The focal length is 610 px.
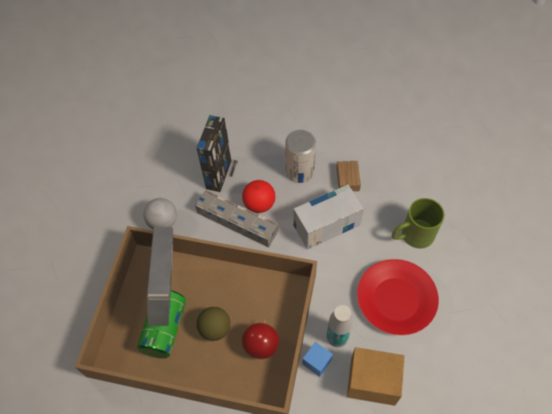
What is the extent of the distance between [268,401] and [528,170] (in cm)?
78.7

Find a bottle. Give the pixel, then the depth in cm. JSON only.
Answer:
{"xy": [339, 326], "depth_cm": 111.6}

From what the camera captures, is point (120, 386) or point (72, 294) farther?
point (72, 294)

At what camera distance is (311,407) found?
1156mm

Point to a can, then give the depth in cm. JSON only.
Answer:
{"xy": [300, 156], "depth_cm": 130.0}

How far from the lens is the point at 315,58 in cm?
158.3

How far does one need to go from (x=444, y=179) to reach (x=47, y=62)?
1048mm

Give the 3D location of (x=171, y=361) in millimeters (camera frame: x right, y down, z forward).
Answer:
(-205, 303, 1202)

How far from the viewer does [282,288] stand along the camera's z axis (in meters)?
1.272

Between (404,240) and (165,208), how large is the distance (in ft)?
1.695

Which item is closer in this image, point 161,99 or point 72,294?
point 72,294

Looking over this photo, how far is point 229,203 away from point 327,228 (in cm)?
22.4

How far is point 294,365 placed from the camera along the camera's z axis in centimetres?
112.1

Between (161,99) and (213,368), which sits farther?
(161,99)

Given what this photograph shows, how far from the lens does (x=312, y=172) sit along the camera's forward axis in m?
1.383

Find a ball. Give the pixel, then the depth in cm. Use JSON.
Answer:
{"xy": [159, 213], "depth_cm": 129.0}

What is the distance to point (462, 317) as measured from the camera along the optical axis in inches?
48.69

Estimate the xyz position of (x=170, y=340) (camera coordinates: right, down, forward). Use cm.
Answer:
(-20.2, 25.6, 117.4)

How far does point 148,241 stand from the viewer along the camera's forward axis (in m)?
1.302

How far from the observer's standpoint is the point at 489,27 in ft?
5.331
